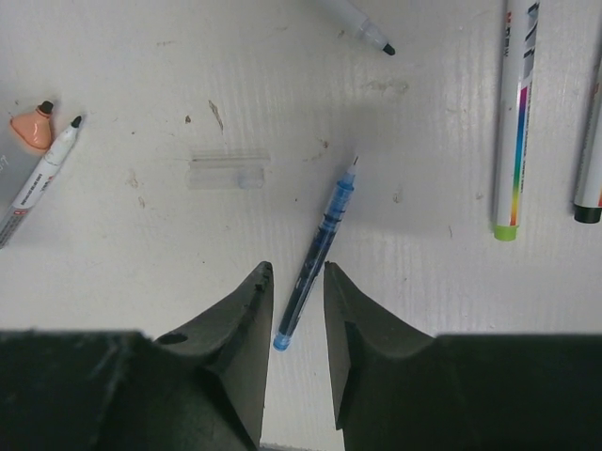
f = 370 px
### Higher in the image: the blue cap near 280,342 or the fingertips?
the fingertips

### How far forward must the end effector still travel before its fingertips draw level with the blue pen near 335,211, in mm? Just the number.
38

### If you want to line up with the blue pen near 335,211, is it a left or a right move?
right

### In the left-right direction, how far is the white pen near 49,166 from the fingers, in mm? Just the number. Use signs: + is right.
-152

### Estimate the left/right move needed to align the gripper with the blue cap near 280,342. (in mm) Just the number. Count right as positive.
-12

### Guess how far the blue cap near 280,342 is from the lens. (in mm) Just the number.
218

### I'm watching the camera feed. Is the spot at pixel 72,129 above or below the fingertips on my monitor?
above

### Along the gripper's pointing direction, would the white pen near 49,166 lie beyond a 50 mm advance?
yep

